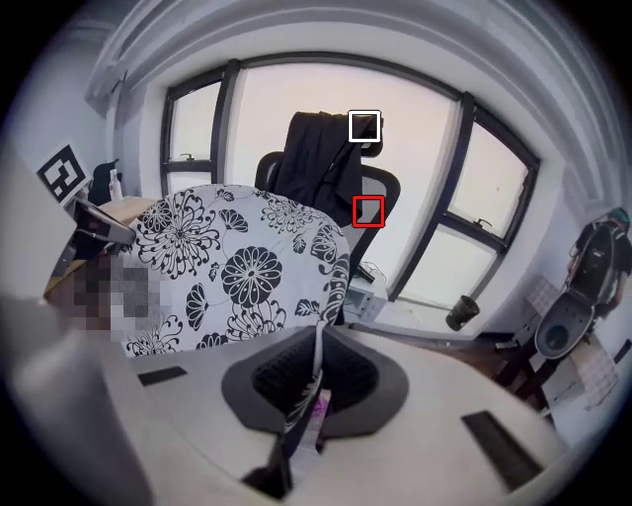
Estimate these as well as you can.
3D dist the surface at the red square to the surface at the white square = 28 cm
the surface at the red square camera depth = 42 cm
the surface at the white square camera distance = 38 cm
